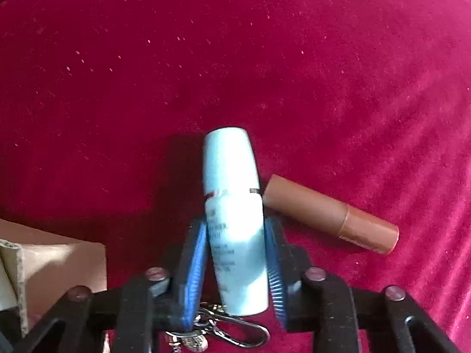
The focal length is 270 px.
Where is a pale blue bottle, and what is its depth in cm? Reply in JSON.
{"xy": [235, 223], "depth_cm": 11.1}
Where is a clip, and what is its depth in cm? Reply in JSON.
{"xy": [229, 331], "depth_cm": 11.9}
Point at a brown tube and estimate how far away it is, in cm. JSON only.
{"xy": [332, 212], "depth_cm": 11.8}
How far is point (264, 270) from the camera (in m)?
0.11
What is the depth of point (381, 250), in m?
0.11
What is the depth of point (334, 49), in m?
0.15
